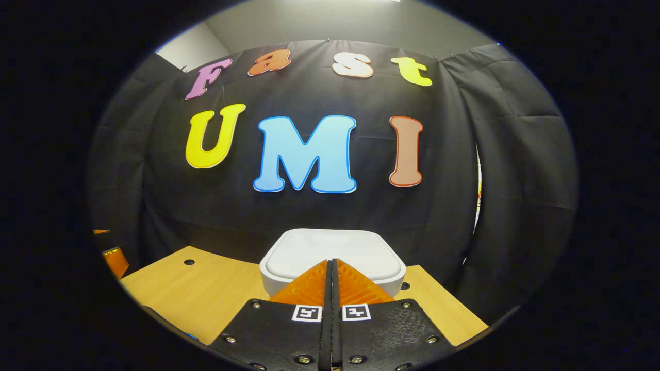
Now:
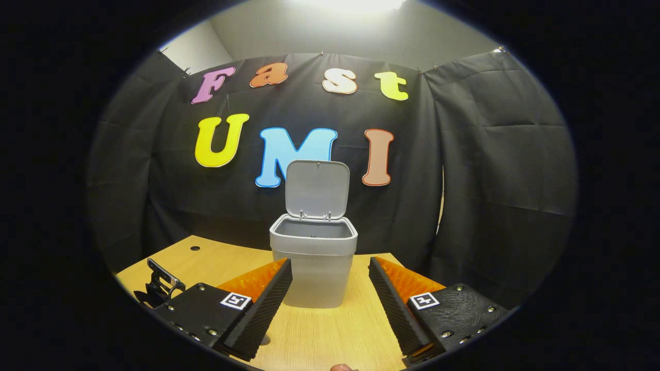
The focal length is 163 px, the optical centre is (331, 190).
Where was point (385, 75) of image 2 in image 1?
[402, 60]
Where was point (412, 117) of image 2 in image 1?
[439, 105]
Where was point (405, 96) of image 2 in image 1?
[429, 81]
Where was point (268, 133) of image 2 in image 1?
[268, 124]
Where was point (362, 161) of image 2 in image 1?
[388, 155]
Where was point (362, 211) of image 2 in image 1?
[388, 217]
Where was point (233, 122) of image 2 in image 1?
[227, 115]
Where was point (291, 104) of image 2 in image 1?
[296, 90]
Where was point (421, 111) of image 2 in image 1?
[447, 100]
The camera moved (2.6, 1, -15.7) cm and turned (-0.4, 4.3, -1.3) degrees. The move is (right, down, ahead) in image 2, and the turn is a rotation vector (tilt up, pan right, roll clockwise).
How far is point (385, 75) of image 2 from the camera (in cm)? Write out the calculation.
In image 1: (402, 60)
Lens distortion: too large to triangulate
Depth by eye ≈ 68.7 cm
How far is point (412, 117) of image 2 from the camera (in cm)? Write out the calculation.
In image 1: (439, 105)
Lens distortion: too large to triangulate
Depth by eye ≈ 70.9 cm
